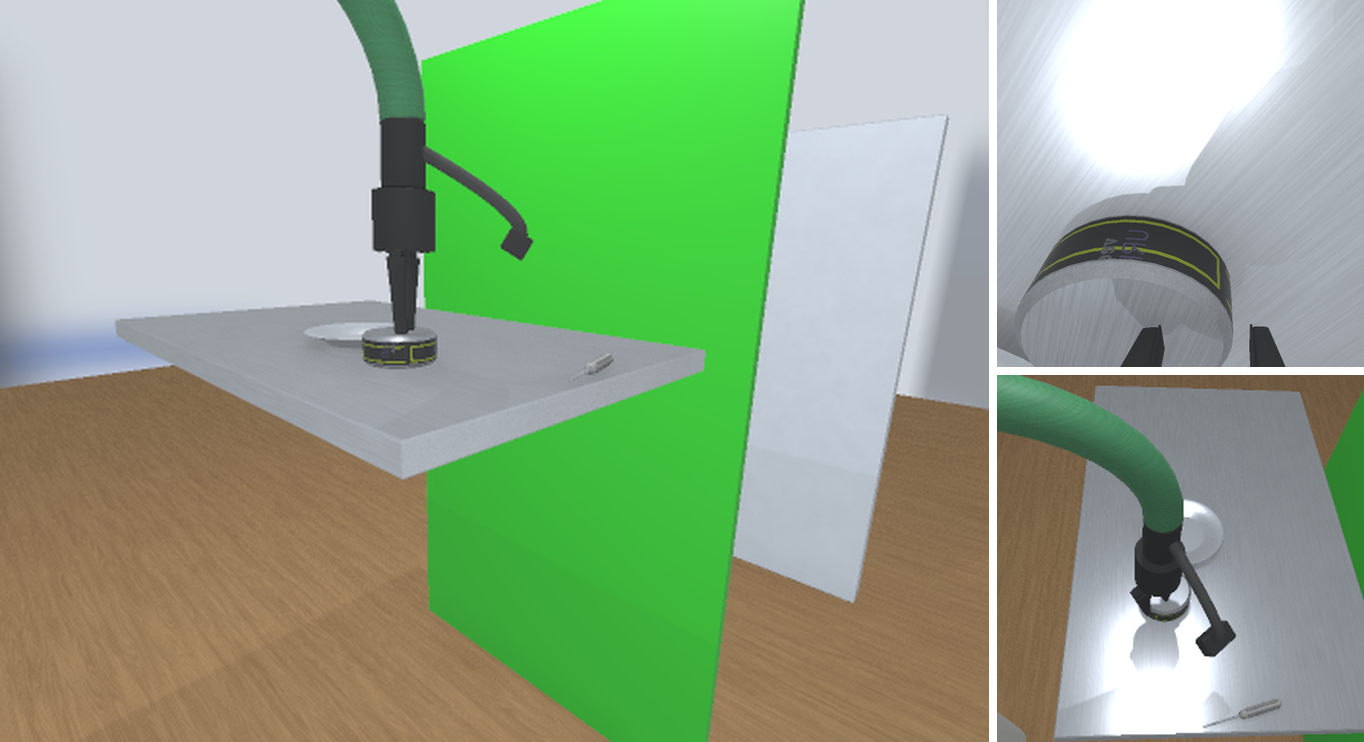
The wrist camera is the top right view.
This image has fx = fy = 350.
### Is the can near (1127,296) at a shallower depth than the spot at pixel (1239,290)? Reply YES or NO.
YES

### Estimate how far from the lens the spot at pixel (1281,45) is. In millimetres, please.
The spot at pixel (1281,45) sits about 112 millimetres away.

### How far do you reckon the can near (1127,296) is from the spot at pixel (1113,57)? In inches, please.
I'd say 3.2 inches.

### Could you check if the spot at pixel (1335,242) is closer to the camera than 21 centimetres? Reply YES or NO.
YES

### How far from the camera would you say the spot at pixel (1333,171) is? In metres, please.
The depth is 0.133 metres.

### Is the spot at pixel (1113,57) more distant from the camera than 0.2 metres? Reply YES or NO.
NO

